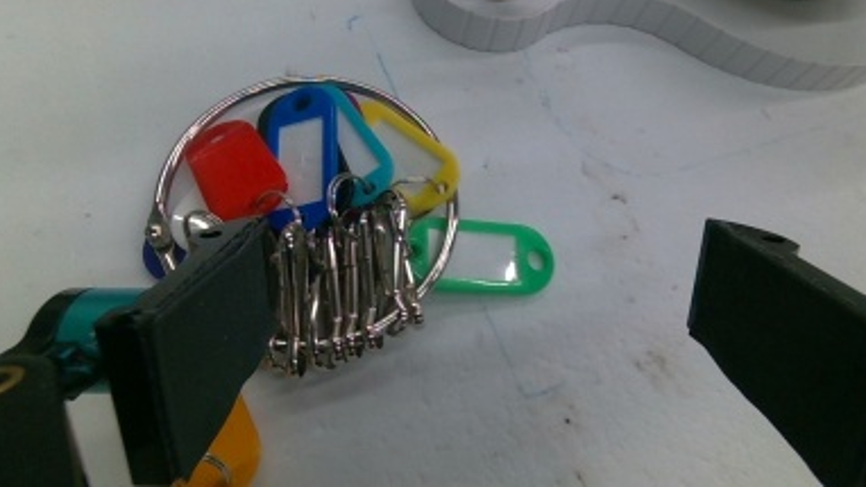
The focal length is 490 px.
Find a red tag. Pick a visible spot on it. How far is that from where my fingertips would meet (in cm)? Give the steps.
Where the fingertips would meet: pixel (475, 247), depth ~ 11.4 cm
Red tag: pixel (236, 173), depth ~ 13.7 cm
Forward = object depth - fingertip depth = 13.7 - 11.4 = 2.3 cm
Right of the fingertips ~ -6.4 cm
Down from the fingertips ~ -1.9 cm
Total distance = sqrt(forward**2 + right**2 + down**2) = sqrt(2.3**2 + (-6.4)**2 + (-1.9)**2) = 7.1 cm
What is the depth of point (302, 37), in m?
0.18
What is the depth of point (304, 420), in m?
0.13
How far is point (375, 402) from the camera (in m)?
0.13
